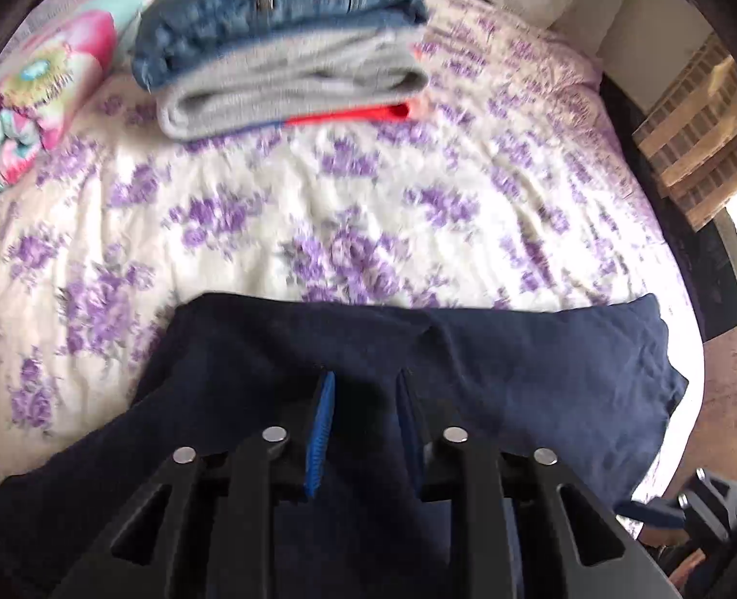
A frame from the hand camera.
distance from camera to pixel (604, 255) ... 0.27 m
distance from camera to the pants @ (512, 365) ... 0.15 m
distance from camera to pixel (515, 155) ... 0.28 m
